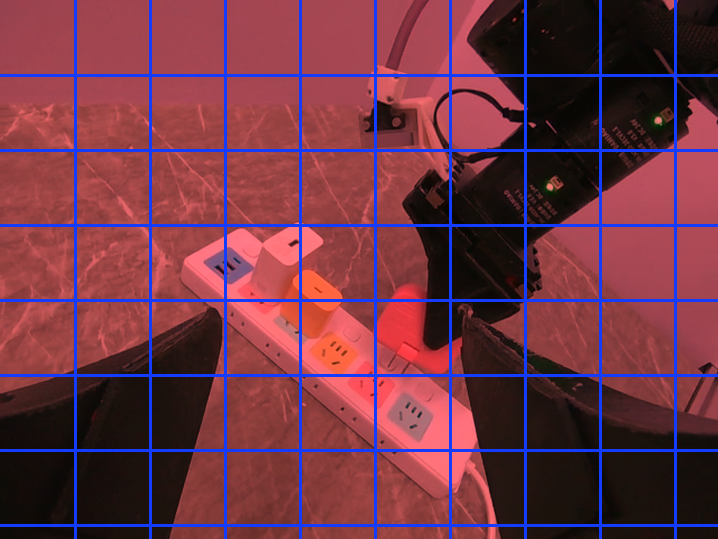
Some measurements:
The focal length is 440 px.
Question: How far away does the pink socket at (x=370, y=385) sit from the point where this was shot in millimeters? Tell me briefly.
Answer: Depth: 376 millimetres.

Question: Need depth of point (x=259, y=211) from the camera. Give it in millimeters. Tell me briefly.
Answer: It's 515 millimetres away.

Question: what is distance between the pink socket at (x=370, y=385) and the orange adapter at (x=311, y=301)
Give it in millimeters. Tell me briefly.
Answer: I'd say 89 millimetres.

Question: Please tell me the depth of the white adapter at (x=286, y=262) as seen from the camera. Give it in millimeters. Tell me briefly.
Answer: 357 millimetres.

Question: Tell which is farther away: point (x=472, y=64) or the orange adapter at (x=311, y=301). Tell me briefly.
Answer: Point (x=472, y=64) is deeper.

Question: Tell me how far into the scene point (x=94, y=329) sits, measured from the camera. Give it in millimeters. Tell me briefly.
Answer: Roughly 346 millimetres.

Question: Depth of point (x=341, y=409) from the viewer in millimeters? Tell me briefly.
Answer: That's 369 millimetres.

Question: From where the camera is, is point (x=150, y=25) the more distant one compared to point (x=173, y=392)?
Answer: Yep.

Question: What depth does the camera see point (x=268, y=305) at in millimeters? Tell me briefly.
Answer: Approximately 390 millimetres.

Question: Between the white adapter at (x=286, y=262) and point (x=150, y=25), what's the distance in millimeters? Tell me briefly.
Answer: Around 371 millimetres.

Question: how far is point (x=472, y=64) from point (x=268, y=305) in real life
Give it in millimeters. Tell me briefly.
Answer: Roughly 698 millimetres.

